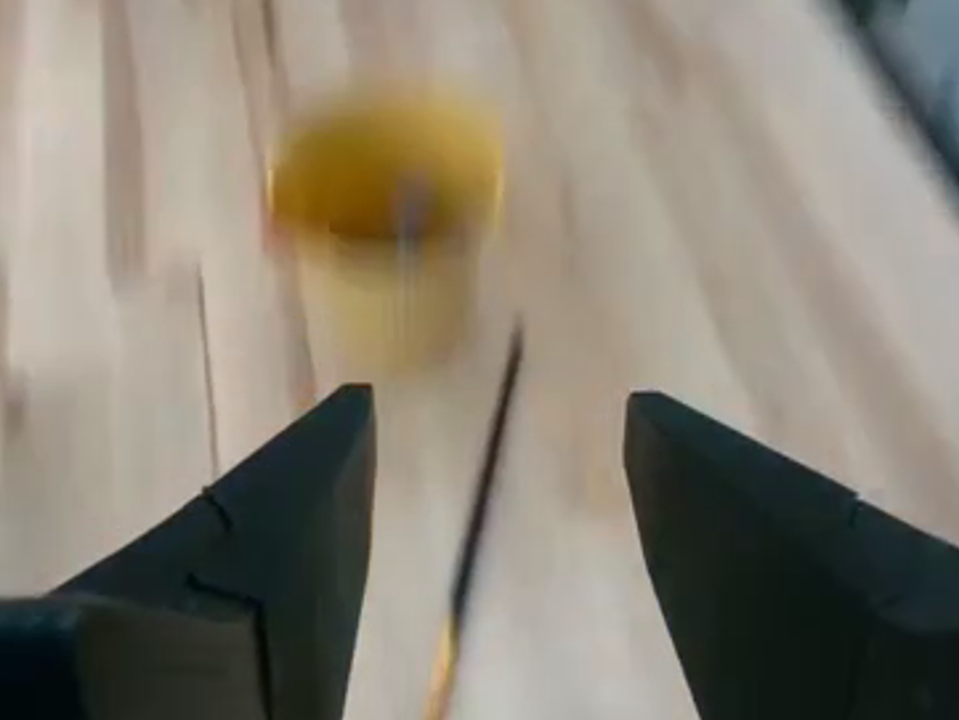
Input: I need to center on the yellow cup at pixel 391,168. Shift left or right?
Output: left
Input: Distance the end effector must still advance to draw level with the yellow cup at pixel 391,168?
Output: 0.231 m
